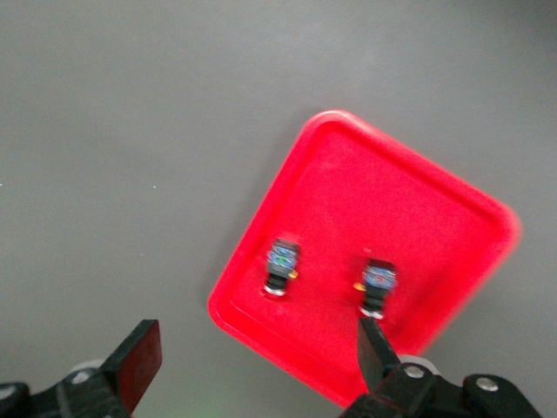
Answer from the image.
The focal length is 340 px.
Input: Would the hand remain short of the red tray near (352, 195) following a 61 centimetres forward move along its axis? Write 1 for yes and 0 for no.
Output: 0
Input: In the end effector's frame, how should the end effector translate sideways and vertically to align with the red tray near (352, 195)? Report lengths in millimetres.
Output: Right by 98 millimetres / up by 61 millimetres
